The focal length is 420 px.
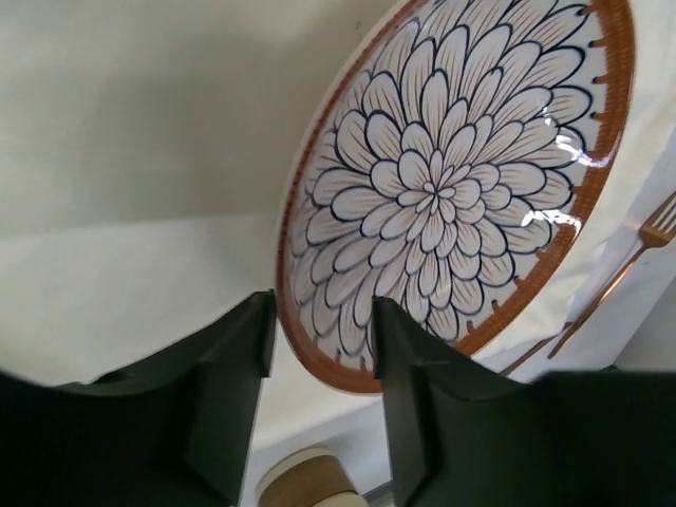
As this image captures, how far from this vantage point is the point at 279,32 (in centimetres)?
13.5

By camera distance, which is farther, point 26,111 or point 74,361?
point 74,361

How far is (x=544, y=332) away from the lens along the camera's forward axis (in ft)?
1.23

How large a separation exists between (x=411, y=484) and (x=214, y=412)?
44mm

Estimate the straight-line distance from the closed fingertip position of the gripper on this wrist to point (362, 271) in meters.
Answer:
0.06

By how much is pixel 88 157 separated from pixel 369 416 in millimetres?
264

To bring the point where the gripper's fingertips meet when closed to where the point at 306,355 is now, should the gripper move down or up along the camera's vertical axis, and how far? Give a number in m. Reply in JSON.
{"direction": "down", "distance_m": 0.025}

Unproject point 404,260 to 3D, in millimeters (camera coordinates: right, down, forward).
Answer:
(35, 2, 224)

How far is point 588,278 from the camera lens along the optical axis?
15.77 inches

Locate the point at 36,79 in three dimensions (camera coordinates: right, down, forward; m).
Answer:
(-0.081, -0.048, 0.111)

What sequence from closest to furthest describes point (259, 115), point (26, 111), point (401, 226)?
point (26, 111) < point (259, 115) < point (401, 226)

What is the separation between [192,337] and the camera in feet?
0.34

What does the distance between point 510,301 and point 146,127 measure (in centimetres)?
22.4

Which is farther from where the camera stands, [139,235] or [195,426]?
[139,235]

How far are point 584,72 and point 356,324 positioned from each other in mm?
165

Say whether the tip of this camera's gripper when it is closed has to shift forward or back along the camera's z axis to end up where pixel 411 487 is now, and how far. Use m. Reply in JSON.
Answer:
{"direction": "back", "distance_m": 0.066}

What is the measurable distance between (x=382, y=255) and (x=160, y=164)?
11.5 centimetres

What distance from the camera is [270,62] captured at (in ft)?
0.46

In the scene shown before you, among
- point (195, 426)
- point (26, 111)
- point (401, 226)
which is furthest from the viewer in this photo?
point (401, 226)

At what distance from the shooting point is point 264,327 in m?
0.14

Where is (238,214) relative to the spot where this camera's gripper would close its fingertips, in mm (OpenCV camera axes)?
(-34, -33, 15)

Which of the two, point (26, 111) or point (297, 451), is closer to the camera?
point (26, 111)

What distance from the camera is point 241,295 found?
0.19 m

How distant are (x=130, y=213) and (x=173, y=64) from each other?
0.170 feet

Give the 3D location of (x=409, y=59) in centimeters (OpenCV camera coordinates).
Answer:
(2.7, -7.4, 15.5)

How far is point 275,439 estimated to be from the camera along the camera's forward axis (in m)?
0.26

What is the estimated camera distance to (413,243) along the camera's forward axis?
0.721 feet
